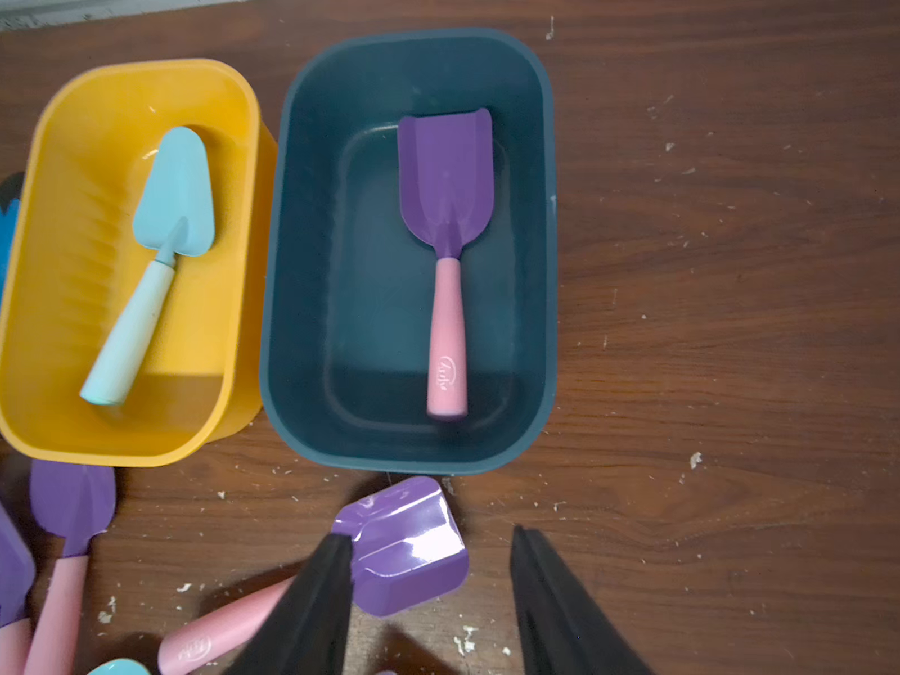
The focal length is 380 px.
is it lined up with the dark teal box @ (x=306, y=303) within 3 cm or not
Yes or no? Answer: No
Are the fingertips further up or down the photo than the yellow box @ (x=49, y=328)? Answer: Down
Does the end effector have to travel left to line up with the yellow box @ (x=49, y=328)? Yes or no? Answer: Yes
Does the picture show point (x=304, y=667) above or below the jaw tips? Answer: Below
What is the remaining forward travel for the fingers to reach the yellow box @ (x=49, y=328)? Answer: 17.2 cm
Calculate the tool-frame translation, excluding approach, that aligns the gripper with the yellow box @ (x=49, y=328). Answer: Left 25.4 cm, down 2.3 cm
